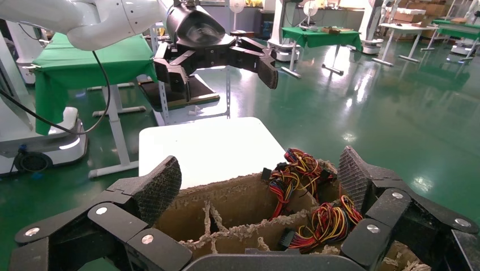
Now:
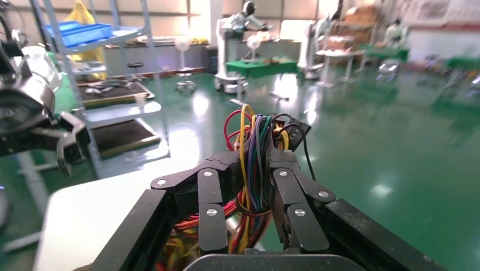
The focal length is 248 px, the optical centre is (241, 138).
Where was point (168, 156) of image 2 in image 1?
[228, 113]
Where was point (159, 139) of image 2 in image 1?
[218, 97]
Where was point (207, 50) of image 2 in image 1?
[261, 14]
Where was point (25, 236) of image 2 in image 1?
[102, 167]
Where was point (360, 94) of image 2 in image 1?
[423, 75]
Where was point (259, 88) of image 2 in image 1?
[308, 59]
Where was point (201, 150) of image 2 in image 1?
[252, 114]
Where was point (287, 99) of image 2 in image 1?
[342, 73]
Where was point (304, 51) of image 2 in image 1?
[366, 22]
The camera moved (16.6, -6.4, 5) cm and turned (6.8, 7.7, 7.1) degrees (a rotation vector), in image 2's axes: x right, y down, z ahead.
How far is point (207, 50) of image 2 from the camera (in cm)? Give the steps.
Same point in image 1: (261, 14)
Lens distortion: small
Corrected for the turn = (261, 14) rotated by (-6.8, -7.7, -7.1) degrees = (215, 49)
Shift in x = 215 − 207 = 8 px, too small to triangulate
Estimated depth ≈ 599.5 cm
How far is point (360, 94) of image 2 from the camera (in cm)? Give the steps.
Same point in image 1: (423, 75)
Lens distortion: small
Corrected for the turn = (423, 75) rotated by (-6.8, -7.7, -7.1) degrees = (366, 92)
Shift in x = 366 − 360 = 6 px, too small to triangulate
Estimated depth ≈ 475.1 cm
